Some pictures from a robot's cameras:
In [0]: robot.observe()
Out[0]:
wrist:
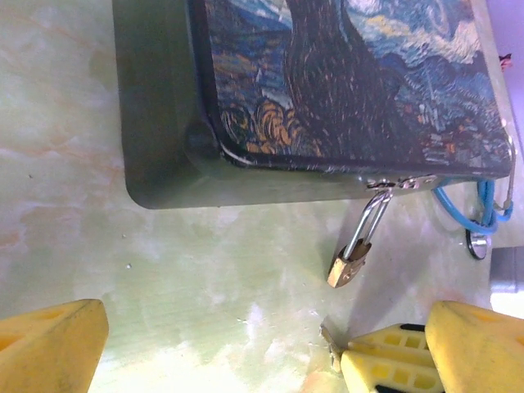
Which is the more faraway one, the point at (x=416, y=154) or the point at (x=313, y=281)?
the point at (x=313, y=281)
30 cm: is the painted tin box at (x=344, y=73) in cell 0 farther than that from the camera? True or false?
false
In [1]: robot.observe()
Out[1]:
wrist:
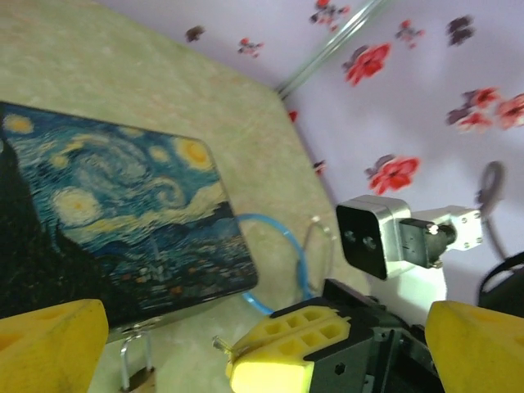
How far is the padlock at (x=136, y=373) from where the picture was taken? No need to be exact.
around 26 cm
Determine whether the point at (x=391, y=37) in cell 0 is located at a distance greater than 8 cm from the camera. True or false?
true
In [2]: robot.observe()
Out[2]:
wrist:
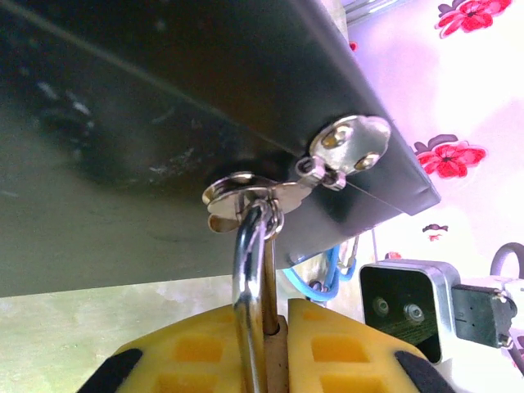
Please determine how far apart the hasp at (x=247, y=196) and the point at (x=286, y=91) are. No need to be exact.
around 3 cm
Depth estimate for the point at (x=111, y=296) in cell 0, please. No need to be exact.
around 14 cm
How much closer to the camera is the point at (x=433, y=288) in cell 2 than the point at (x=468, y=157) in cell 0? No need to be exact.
4 cm
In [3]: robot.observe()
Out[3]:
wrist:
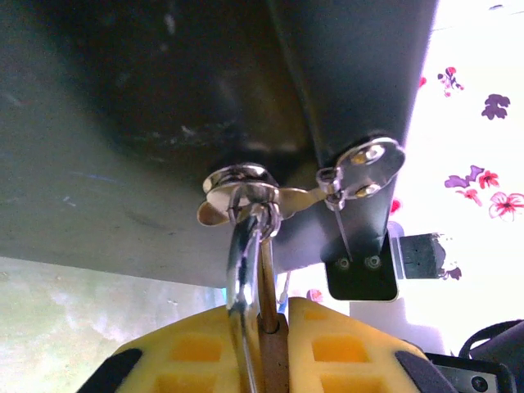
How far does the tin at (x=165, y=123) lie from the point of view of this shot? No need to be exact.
around 6 cm
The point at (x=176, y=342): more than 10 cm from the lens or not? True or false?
false
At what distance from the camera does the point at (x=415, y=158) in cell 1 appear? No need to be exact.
around 68 cm
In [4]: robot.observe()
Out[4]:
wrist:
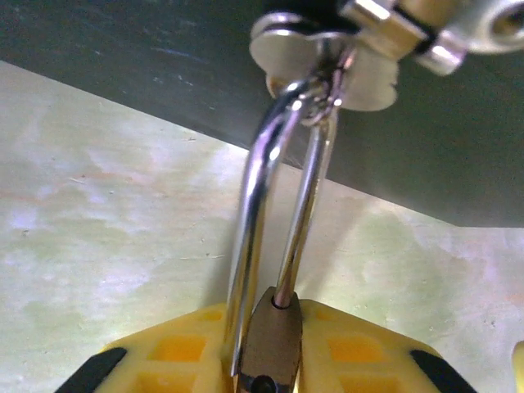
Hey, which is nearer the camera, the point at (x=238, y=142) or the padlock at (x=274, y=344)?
the padlock at (x=274, y=344)
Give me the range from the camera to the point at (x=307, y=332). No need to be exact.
around 7 cm
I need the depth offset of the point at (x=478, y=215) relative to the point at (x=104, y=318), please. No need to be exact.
around 2 cm
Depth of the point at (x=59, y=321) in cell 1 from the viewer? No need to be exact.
around 8 cm
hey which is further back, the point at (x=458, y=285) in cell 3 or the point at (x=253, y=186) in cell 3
the point at (x=458, y=285) in cell 3
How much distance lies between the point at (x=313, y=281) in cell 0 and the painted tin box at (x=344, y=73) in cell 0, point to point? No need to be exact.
around 13 cm
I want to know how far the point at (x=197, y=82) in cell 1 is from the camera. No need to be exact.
around 61 cm
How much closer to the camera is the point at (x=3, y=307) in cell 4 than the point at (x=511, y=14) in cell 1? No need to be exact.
51 cm
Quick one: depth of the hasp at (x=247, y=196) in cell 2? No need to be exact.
around 8 cm
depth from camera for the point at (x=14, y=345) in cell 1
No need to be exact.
around 7 cm
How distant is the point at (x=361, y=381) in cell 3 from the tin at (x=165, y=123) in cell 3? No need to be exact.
around 6 cm
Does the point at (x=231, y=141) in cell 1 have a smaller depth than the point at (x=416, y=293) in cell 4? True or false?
false
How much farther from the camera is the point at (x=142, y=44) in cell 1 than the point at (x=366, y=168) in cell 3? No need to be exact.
48 cm
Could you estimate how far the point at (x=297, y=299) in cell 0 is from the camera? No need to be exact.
around 20 cm
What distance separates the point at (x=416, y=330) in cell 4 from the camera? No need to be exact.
around 13 cm
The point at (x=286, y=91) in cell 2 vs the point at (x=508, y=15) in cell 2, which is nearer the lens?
the point at (x=286, y=91) in cell 2
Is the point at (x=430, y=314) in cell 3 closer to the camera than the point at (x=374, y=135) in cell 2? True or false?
false
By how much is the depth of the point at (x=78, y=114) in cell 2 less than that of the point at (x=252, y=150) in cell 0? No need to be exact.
4 cm
